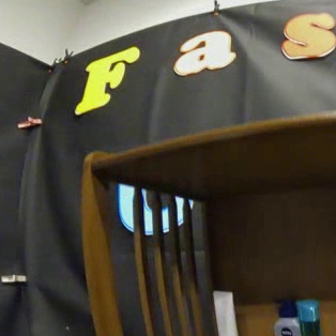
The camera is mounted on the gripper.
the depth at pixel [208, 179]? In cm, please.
About 52 cm
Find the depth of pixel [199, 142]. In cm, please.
About 36 cm
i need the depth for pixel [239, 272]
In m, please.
About 0.64 m
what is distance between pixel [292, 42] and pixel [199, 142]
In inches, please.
About 39 in
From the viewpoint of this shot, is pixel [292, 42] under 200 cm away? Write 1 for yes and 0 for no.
1
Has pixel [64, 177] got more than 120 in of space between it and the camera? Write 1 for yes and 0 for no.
0
